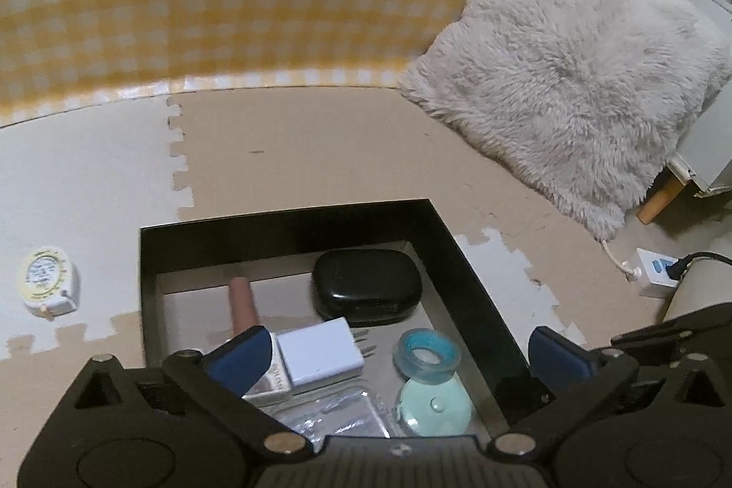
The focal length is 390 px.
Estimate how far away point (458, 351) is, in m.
0.261
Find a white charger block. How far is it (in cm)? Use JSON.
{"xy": [321, 356], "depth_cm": 22.5}
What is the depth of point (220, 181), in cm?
32.4
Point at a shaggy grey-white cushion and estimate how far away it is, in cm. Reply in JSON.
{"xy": [576, 68], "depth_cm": 39.0}
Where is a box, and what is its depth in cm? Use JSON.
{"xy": [187, 262], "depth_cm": 22.4}
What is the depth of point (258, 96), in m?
0.430
